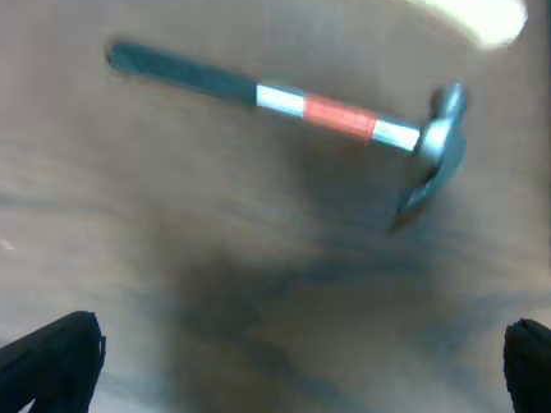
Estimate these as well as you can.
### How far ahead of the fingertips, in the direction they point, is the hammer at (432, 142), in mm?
112 mm

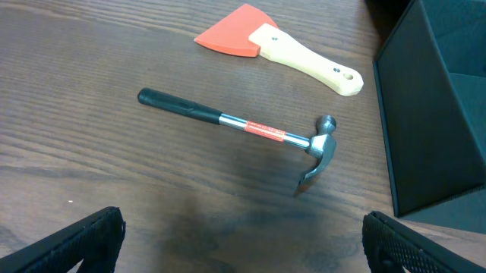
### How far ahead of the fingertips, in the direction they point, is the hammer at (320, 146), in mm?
108 mm

